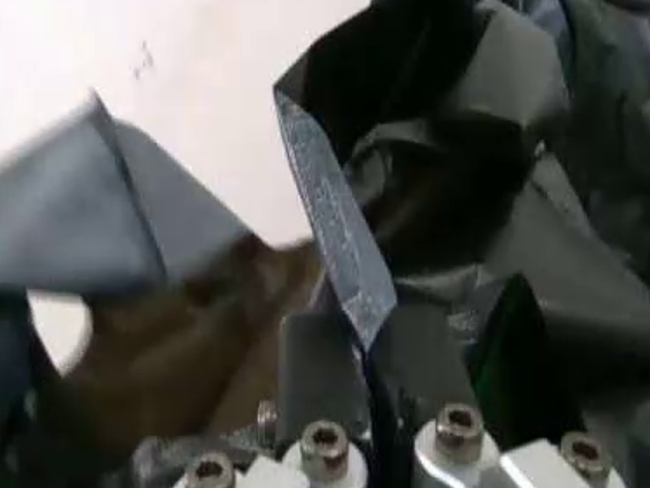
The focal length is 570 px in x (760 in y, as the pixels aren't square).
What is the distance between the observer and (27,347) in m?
0.204

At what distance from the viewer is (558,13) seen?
388mm

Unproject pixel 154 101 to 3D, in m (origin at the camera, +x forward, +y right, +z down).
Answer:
(0.579, -0.177, -0.109)

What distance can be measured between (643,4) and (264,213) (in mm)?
332

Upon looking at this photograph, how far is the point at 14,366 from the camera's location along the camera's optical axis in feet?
0.657

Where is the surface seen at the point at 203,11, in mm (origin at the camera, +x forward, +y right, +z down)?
(541, -117, -165)

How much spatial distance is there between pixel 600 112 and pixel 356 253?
0.318 m

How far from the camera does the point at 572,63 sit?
388 millimetres

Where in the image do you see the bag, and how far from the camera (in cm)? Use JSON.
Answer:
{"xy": [88, 213], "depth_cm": 20.1}

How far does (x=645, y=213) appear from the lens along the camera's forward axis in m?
0.376

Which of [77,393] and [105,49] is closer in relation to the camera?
[77,393]

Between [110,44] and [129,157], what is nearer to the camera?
[129,157]

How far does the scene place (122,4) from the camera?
22.49 inches

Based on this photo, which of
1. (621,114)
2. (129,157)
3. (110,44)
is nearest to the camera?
(129,157)

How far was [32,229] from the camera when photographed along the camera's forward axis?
0.635 feet

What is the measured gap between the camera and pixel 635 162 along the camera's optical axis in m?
0.375

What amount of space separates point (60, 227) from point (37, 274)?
15 millimetres

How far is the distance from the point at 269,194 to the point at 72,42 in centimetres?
25.7
